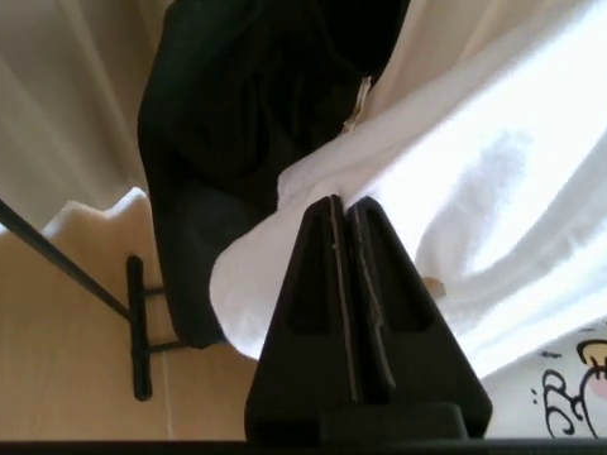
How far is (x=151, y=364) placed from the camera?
43.72 inches

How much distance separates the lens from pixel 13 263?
3.979 ft

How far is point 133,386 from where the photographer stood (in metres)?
1.082

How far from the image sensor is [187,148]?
265 millimetres

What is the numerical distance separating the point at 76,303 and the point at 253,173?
42.56 inches

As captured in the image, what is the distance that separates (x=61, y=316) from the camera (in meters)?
1.149

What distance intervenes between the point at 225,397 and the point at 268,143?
94.5 cm

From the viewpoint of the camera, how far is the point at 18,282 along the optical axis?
3.898ft

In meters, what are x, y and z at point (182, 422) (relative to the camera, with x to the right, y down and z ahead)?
(-0.311, 0.505, 1.054)

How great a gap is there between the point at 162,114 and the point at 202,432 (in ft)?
3.319

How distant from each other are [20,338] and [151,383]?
38.4 centimetres

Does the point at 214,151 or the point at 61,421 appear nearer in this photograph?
the point at 214,151

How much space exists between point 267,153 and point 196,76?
8.4 centimetres

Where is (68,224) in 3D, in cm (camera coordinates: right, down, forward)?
(-71.0, -1.0, 124.6)

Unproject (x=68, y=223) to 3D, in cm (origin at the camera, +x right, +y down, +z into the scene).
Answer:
(-71.1, -1.3, 124.8)

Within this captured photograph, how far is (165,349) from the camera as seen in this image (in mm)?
1112

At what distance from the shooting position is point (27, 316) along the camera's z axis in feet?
3.754

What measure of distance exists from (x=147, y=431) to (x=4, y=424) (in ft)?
1.176

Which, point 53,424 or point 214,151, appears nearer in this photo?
point 214,151

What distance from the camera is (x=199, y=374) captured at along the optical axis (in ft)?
3.627
